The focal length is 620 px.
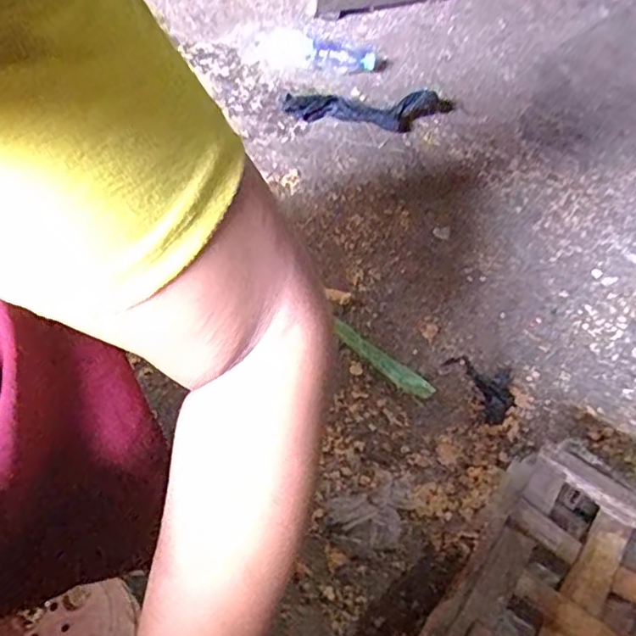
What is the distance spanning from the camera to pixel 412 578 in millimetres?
601

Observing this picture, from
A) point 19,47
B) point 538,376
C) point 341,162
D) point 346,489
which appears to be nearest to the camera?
point 19,47

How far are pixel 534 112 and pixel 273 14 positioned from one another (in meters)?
0.583

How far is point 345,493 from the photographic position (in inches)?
25.43

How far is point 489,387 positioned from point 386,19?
41.01 inches

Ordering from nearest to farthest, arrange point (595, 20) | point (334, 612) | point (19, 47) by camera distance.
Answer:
1. point (19, 47)
2. point (334, 612)
3. point (595, 20)

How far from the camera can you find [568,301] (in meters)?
0.893

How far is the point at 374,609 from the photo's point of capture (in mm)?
576

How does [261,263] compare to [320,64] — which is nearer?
[261,263]

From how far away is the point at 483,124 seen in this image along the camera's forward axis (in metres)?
1.234

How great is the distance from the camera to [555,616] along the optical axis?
0.478 m

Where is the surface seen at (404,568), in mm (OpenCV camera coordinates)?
(84, 245, 606)

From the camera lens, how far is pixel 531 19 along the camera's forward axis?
147.2 centimetres

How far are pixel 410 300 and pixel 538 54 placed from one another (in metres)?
0.791

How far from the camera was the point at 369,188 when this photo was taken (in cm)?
101.0

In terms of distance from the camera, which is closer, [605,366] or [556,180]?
[605,366]

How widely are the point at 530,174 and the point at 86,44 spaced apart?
40.91 inches

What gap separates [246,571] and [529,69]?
1.280 m

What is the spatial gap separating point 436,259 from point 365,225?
12.6cm

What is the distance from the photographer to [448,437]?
0.719m

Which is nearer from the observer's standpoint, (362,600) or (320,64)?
(362,600)

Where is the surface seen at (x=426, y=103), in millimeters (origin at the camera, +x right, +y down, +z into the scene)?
(199, -395, 1136)

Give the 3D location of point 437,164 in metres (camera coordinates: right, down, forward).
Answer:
(0.216, -0.279, 1.122)
